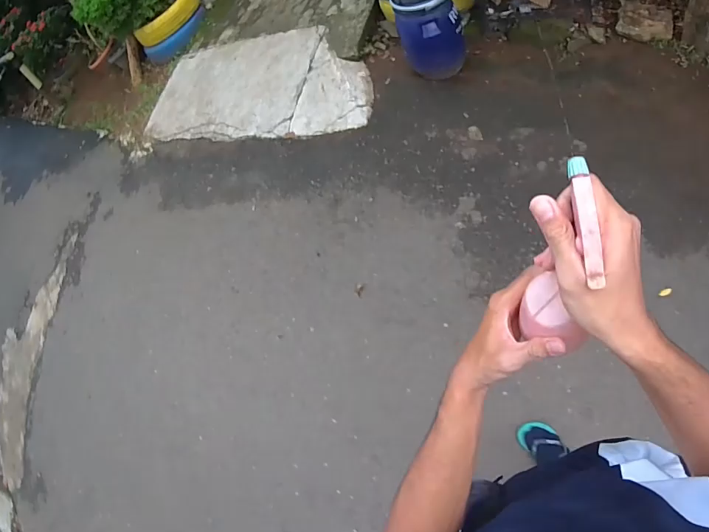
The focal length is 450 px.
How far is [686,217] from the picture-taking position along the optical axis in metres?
1.50

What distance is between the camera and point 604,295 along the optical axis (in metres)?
0.29

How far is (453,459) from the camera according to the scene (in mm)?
454

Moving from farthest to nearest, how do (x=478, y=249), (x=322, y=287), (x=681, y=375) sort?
(x=322, y=287) → (x=478, y=249) → (x=681, y=375)

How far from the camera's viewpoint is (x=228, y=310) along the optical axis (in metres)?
2.20

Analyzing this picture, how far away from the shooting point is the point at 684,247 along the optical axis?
1.46 meters

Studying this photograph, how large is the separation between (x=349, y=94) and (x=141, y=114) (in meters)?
2.15

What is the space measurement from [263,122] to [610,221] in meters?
2.69

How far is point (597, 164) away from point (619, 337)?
1.80m

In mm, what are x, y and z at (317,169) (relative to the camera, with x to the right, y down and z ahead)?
(-199, -496, 2325)

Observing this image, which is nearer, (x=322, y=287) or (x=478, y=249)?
(x=478, y=249)

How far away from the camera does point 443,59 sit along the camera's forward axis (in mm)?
2124

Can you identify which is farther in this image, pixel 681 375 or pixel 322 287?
pixel 322 287

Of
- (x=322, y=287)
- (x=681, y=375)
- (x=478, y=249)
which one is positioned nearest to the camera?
(x=681, y=375)

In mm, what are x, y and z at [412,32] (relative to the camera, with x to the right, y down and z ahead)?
(232, -1134, 1981)

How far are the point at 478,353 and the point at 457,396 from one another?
5.3cm

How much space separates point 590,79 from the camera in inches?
77.23

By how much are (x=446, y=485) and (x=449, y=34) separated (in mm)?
2122

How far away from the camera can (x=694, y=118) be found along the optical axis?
1653 mm

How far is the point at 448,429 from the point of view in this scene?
0.46m

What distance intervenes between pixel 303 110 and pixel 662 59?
6.775 feet

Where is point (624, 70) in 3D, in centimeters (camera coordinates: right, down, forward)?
(135.7, -105.1, 189.9)
